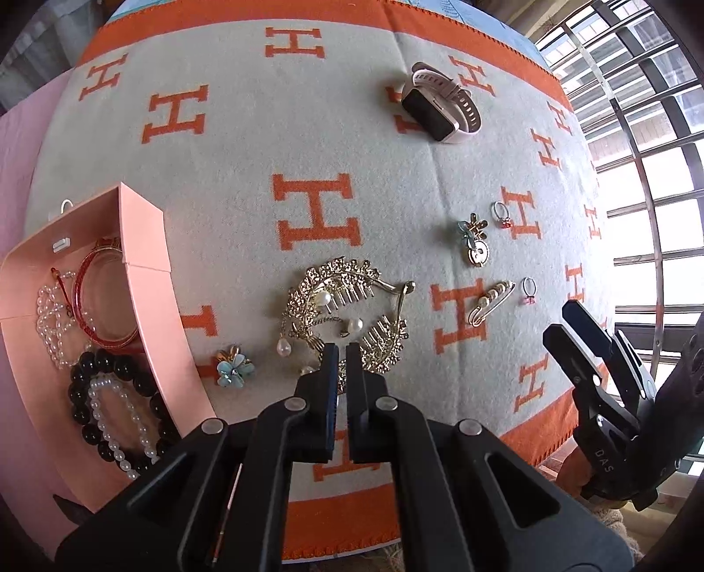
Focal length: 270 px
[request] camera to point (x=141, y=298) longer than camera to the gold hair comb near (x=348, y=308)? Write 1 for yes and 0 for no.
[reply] 0
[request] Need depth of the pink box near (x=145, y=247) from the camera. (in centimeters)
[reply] 9.9 centimeters
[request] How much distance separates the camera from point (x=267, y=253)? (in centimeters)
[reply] 14.1 centimeters
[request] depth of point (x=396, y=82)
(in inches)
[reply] 6.6 inches
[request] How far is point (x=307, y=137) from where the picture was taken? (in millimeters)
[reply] 149 millimeters
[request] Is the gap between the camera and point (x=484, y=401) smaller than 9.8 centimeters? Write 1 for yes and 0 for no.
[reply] 0
